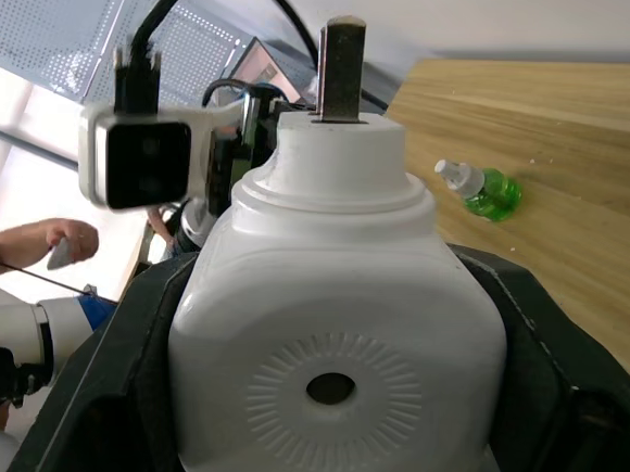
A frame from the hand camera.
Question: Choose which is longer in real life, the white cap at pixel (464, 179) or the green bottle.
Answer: the green bottle

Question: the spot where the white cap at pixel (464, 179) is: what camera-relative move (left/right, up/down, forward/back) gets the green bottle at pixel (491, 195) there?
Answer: left 2.5 cm, up 1.4 cm, back 0.1 cm

